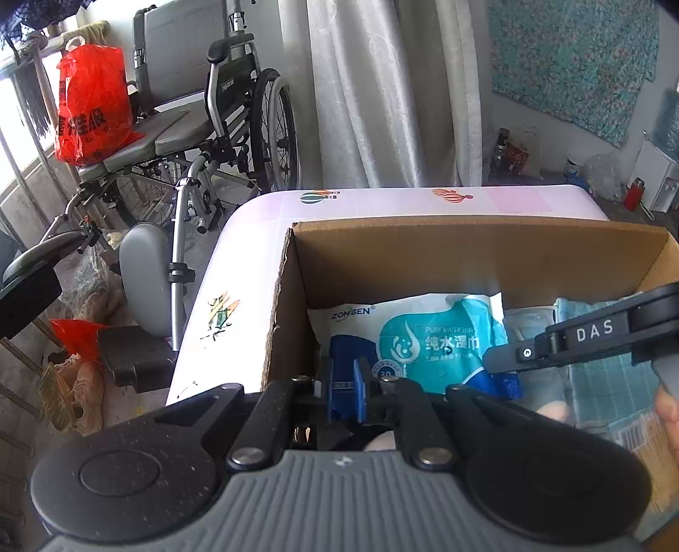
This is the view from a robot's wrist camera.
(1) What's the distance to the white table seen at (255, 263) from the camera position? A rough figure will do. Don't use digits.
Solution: three hundred fifty-five millimetres
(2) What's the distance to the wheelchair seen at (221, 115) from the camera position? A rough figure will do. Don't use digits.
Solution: six hundred twenty-five millimetres
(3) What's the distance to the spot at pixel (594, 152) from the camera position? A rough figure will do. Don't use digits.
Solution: one thousand one hundred sixty-seven millimetres
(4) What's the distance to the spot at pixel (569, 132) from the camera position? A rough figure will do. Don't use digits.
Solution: one thousand one hundred eighteen millimetres
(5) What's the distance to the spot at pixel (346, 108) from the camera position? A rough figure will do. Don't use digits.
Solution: six hundred nineteen millimetres
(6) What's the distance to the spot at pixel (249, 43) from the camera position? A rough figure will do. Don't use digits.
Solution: seven hundred fifty millimetres
